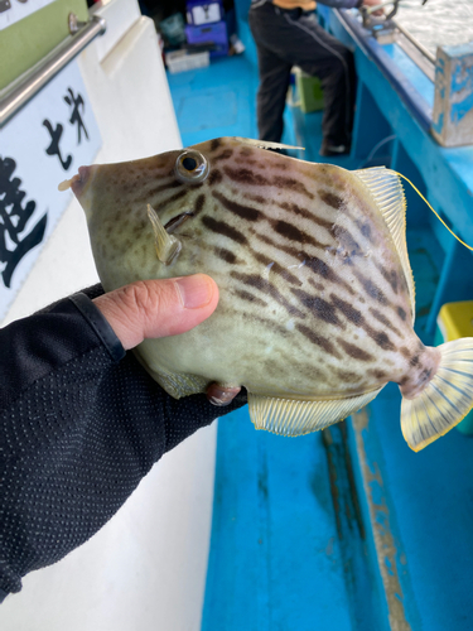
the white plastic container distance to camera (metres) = 4.4
